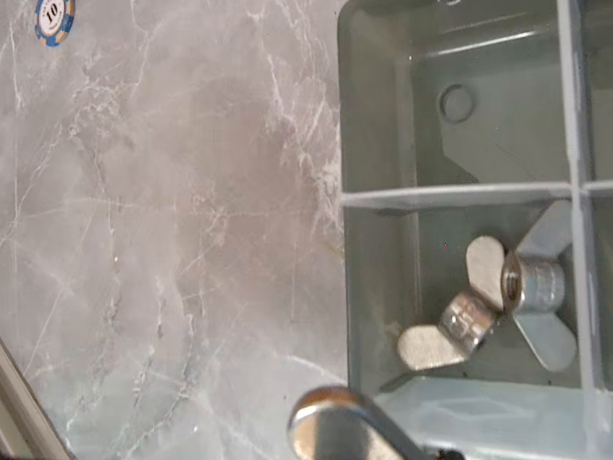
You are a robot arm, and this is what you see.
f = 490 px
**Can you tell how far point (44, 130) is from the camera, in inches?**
14 in

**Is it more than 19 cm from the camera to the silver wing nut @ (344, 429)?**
Nope

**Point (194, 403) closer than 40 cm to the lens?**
Yep

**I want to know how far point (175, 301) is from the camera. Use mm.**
284 mm

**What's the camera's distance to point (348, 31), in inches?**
7 in

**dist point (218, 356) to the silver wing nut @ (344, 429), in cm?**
19 cm

